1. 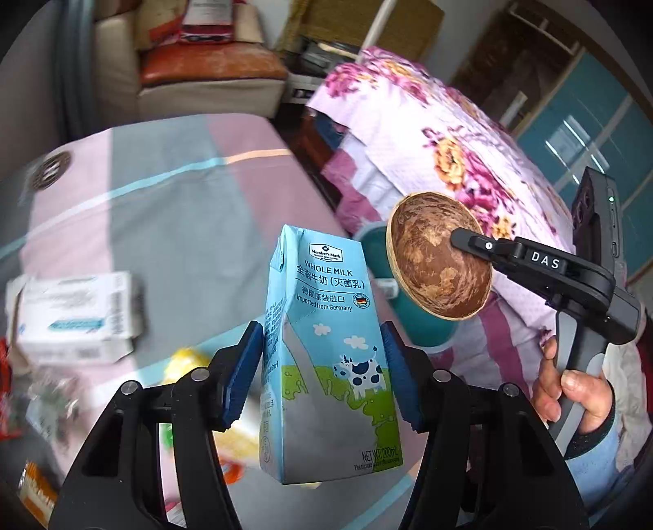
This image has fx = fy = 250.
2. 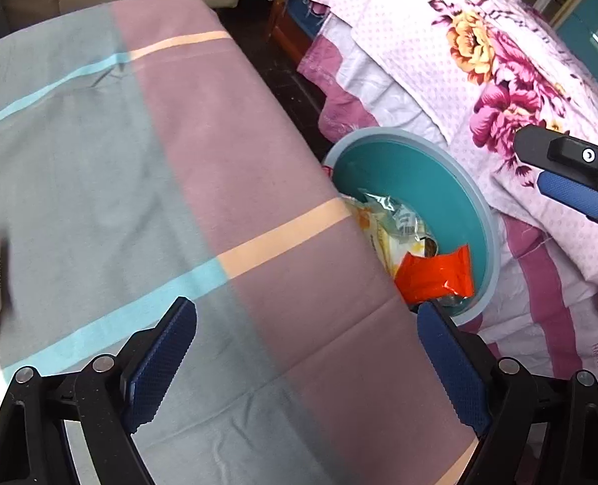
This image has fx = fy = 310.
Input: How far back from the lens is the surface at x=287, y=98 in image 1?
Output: The surface at x=287, y=98 in image 1 sits about 120.8 centimeters away.
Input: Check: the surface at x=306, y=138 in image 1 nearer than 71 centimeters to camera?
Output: no
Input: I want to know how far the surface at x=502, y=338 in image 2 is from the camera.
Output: About 41.4 centimeters from the camera.
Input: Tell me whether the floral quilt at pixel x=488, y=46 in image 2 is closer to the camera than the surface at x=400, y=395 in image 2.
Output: no
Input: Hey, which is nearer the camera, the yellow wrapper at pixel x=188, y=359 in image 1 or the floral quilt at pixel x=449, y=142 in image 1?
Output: It's the yellow wrapper.
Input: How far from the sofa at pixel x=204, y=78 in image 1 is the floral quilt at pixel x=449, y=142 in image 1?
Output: roughly 89.3 centimeters
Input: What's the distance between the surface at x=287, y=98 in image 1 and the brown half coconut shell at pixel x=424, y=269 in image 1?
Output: 142.6 centimeters or so.
